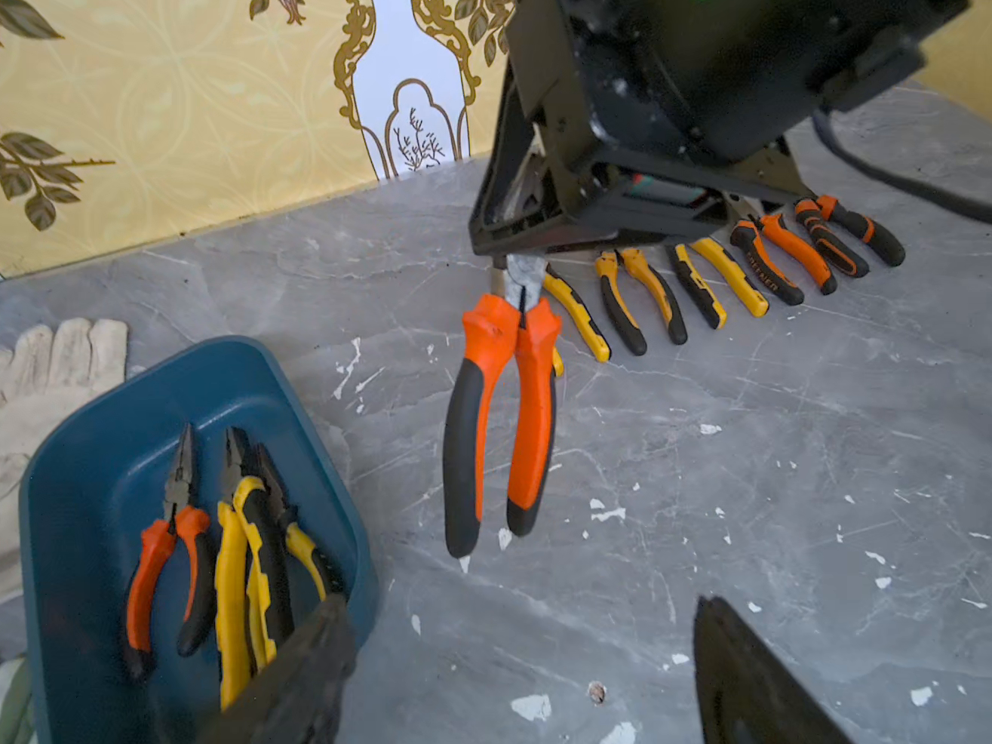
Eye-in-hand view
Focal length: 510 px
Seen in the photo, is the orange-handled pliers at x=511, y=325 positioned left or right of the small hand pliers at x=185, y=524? Right.
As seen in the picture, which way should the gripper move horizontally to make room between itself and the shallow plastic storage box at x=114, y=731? Right.
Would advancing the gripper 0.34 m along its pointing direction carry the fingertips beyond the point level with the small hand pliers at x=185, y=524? Yes.
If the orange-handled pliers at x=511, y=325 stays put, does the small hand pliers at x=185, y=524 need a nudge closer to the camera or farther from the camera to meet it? Closer.
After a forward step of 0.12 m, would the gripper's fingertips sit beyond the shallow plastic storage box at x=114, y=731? Yes.
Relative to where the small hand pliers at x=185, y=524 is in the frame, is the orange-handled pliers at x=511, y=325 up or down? Up.
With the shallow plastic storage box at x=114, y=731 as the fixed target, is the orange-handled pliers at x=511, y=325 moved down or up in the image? Down.
